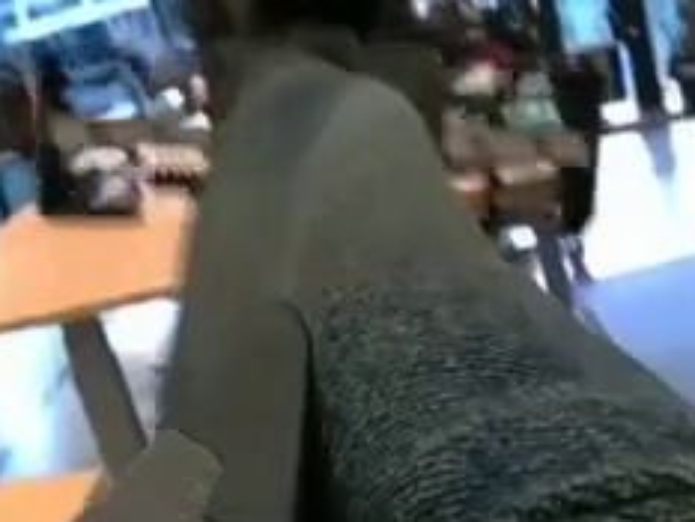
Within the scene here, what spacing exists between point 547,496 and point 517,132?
0.874 ft

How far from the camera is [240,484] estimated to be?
67mm

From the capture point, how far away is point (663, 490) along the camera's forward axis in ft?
0.217

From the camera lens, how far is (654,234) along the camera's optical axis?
335.4 cm

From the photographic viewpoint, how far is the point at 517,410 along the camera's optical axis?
0.077m

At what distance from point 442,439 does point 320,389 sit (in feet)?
0.050

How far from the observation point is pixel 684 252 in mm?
3170

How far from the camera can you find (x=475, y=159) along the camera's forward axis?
313mm

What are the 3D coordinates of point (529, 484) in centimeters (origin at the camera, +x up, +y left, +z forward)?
(-1.5, -1.2, 6.8)

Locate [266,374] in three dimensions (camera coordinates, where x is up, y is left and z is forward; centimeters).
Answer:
(-1.0, 0.7, 8.7)

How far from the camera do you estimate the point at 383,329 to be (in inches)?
3.62

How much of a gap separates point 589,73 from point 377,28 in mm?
73

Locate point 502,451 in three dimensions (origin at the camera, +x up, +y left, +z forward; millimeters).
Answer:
(-13, -11, 72)

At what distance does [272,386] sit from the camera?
84 millimetres

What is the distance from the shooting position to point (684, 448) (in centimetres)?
7.2
